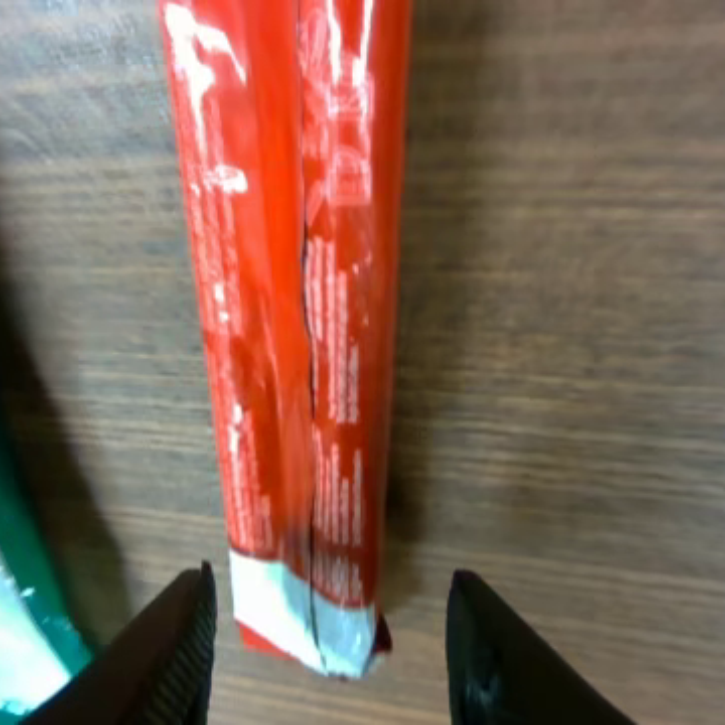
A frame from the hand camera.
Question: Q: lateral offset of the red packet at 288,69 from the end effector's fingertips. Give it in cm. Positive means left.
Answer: 0.4

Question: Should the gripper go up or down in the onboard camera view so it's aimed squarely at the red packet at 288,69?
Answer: up

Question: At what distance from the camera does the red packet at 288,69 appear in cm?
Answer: 6.9

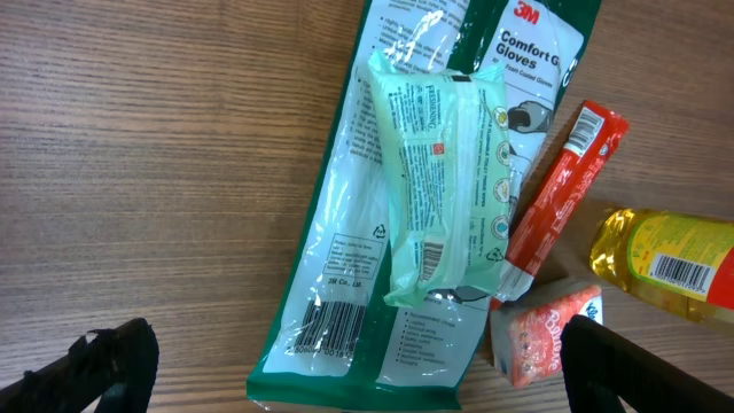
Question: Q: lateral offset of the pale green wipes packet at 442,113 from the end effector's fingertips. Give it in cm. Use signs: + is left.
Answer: -3.5

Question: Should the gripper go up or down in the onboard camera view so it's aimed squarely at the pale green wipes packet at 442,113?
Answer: up

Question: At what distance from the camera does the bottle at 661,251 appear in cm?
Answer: 23.0

